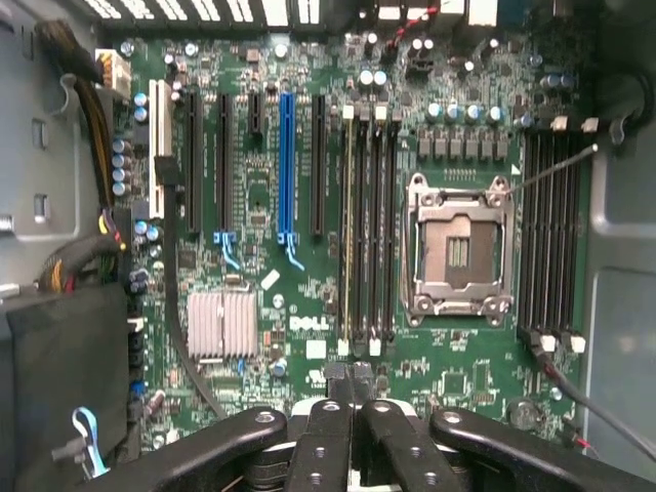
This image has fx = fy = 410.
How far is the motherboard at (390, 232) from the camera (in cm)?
27.5
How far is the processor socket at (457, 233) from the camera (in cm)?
27.6
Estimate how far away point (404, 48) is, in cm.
26.6
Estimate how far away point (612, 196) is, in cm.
26.3
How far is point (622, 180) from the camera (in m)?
0.25
